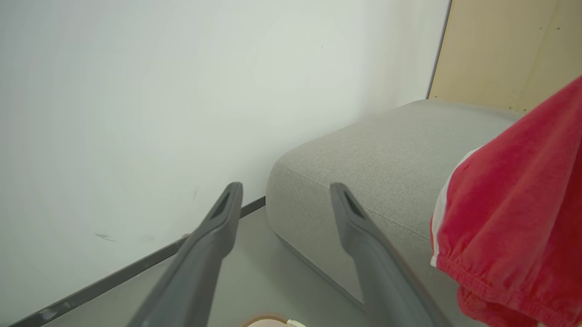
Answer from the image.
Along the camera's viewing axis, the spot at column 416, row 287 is 6 centimeters out.
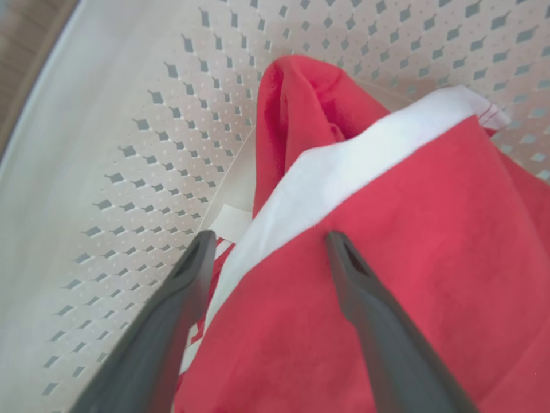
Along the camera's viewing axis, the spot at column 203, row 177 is 21 centimeters out.
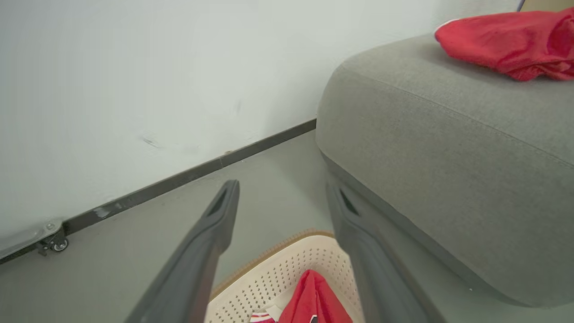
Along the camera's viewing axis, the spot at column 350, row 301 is 40 centimeters out.
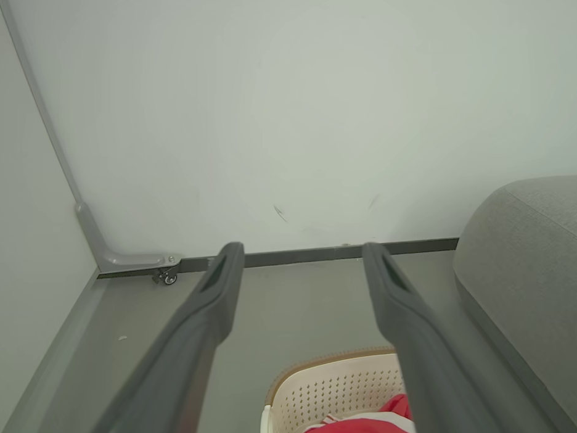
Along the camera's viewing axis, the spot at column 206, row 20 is 63 centimeters out.
